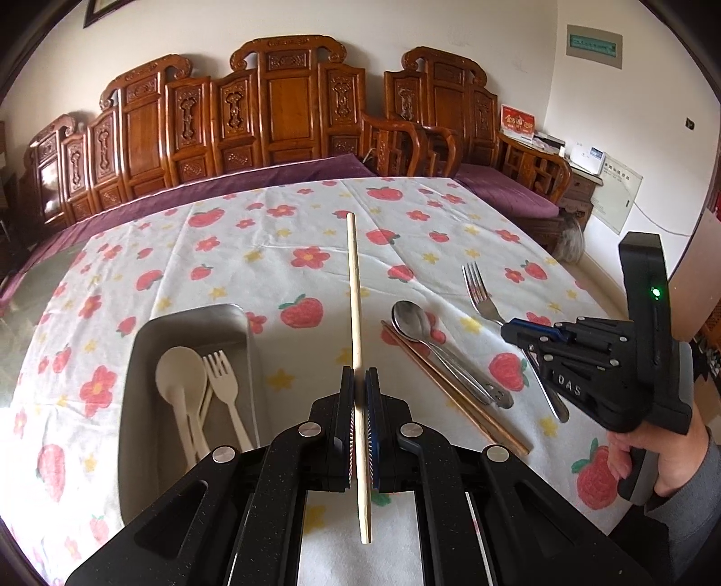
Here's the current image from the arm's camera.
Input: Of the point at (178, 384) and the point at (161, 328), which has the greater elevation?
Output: the point at (161, 328)
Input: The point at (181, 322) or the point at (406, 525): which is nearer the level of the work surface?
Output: the point at (406, 525)
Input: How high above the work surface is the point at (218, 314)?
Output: 0.047 meters
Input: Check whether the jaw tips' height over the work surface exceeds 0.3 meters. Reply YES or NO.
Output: NO
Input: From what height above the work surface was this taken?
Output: 0.227 meters
